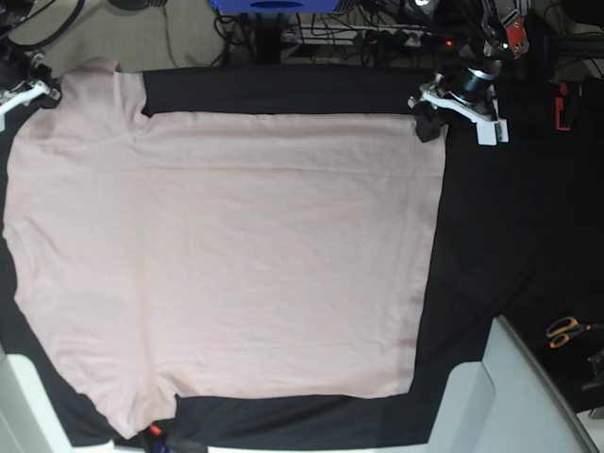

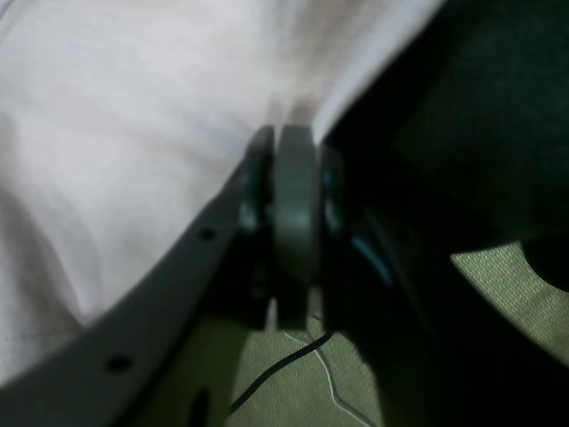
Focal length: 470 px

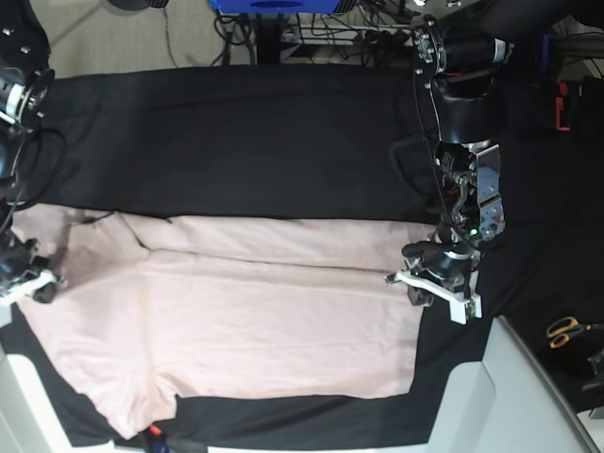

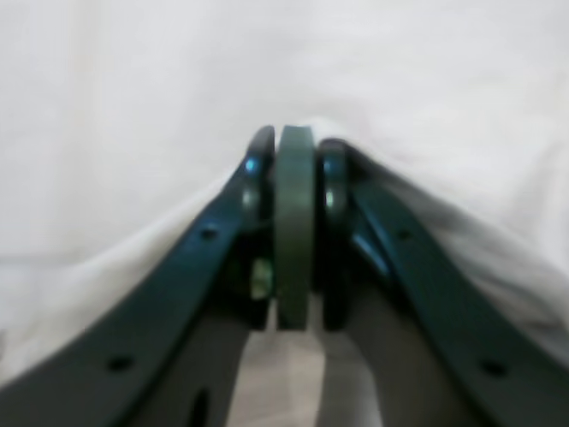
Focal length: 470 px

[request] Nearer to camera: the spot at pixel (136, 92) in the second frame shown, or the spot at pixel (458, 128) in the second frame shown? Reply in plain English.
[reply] Depth-wise, of the spot at pixel (136, 92) in the second frame shown and the spot at pixel (458, 128) in the second frame shown, the nearer is the spot at pixel (458, 128) in the second frame shown.
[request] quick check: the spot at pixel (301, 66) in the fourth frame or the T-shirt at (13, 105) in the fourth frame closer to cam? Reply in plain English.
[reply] Looking at the spot at pixel (301, 66) in the fourth frame and the T-shirt at (13, 105) in the fourth frame, what sits nearer the lens is the spot at pixel (301, 66) in the fourth frame.
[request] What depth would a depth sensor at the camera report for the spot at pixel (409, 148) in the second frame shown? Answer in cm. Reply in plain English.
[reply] The distance from the camera to the spot at pixel (409, 148) in the second frame shown comes out to 10.9 centimeters.
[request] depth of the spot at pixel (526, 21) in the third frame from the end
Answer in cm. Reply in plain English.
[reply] The depth of the spot at pixel (526, 21) in the third frame from the end is 9.1 centimeters.
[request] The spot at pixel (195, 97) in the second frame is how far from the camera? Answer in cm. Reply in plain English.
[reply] The distance from the camera to the spot at pixel (195, 97) in the second frame comes out to 11.7 centimeters.
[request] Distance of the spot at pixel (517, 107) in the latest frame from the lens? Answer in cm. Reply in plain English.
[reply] The spot at pixel (517, 107) in the latest frame sits 17.6 centimeters from the camera.
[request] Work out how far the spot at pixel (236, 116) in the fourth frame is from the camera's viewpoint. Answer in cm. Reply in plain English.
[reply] The estimated depth of the spot at pixel (236, 116) in the fourth frame from the camera is 21.1 centimeters.
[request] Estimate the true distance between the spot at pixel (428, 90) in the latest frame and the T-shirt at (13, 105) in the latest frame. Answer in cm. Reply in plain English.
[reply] The Euclidean distance from the spot at pixel (428, 90) in the latest frame to the T-shirt at (13, 105) in the latest frame measures 21.1 centimeters.
